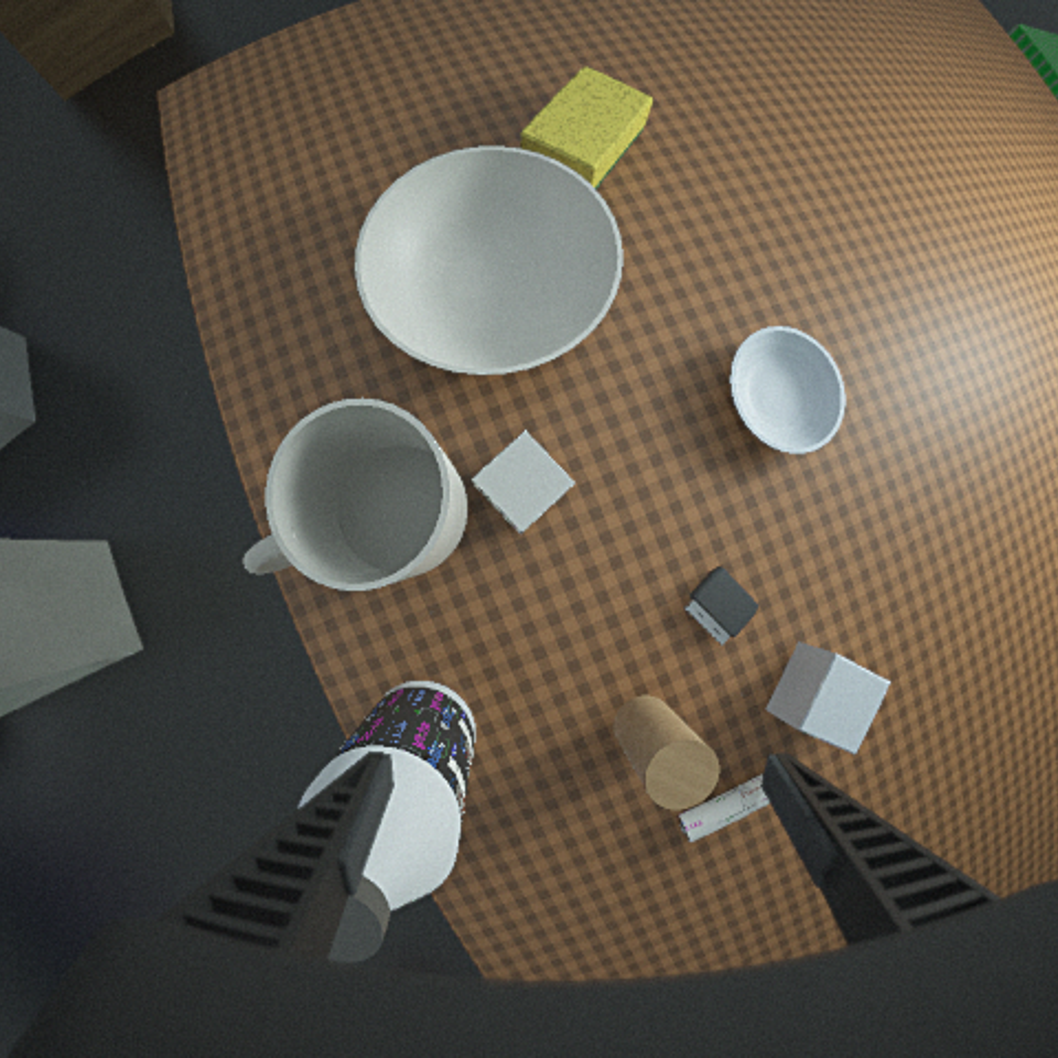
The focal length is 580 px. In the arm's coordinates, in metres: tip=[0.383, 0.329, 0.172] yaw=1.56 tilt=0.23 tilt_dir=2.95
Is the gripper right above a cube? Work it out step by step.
Cube: at (523, 481)
Going straight down, the gripper lands at: (529, 614)
Offset right in the image ≈ -0.007 m
Offset up in the image ≈ 0.076 m
Image right, in the arm's axes = (cos(yaw), sin(yaw)) = (cos(1.56), sin(1.56)) = (0.011, 1.000)
Image up, in the arm's axes = (-sin(yaw), cos(yaw)) = (-1.000, 0.011)
Move = offset right * image right + offset up * image up = -0.007 * (0.011, 1.000) + 0.076 * (-1.000, 0.011) = (-0.076, -0.006) m
Goal = tip + move = (0.383, 0.329) + (-0.076, -0.006) = (0.307, 0.323) m
Distance to move = sqrt((-0.076)^2 + (-0.006)^2) = 0.076 m
Lined up (within 0.02 m)? 0.076 >= 0.02, so no
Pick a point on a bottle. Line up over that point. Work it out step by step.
Bottle: at (415, 807)
Going straight down, the gripper lands at: (529, 614)
Offset right in the image ≈ -0.046 m
Offset up in the image ≈ -0.057 m
Image right, in the arm's axes = (cos(yaw), sin(yaw)) = (cos(1.56), sin(1.56)) = (0.011, 1.000)
Image up, in the arm's axes = (-sin(yaw), cos(yaw)) = (-1.000, 0.011)
Move = offset right * image right + offset up * image up = -0.046 * (0.011, 1.000) + (-0.057) * (-1.000, 0.011) = (0.056, -0.047) m
Goal = tip + move = (0.383, 0.329) + (0.056, -0.047) = (0.439, 0.282) m
Distance to move = sqrt(0.056^2 + (-0.047)^2) = 0.073 m
Lined up before the move (within 0.02 m)? 0.073 >= 0.02, so no
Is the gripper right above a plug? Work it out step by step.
Plug: at (721, 605)
Going straight down, the gripper lands at: (529, 614)
Offset right in the image ≈ 0.119 m
Offset up in the image ≈ 0.008 m
Image right, in the arm's axes = (cos(yaw), sin(yaw)) = (cos(1.56), sin(1.56)) = (0.011, 1.000)
Image up, in the arm's axes = (-sin(yaw), cos(yaw)) = (-1.000, 0.011)
Move = offset right * image right + offset up * image up = 0.119 * (0.011, 1.000) + 0.008 * (-1.000, 0.011) = (-0.007, 0.119) m
Goal = tip + move = (0.383, 0.329) + (-0.007, 0.119) = (0.376, 0.448) m
Distance to move = sqrt((-0.007)^2 + 0.119^2) = 0.119 m
Lined up (within 0.02 m)? 0.119 >= 0.02, so no
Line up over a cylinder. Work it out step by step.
Cylinder: at (666, 752)
Going straight down, the gripper lands at: (529, 614)
Offset right in the image ≈ 0.066 m
Offset up in the image ≈ -0.058 m
Image right, in the arm's axes = (cos(yaw), sin(yaw)) = (cos(1.56), sin(1.56)) = (0.011, 1.000)
Image up, in the arm's axes = (-sin(yaw), cos(yaw)) = (-1.000, 0.011)
Move = offset right * image right + offset up * image up = 0.066 * (0.011, 1.000) + (-0.058) * (-1.000, 0.011) = (0.059, 0.065) m
Goal = tip + move = (0.383, 0.329) + (0.059, 0.065) = (0.442, 0.394) m
Distance to move = sqrt(0.059^2 + 0.065^2) = 0.088 m
Lined up before the move (within 0.02 m)? 0.088 >= 0.02, so no
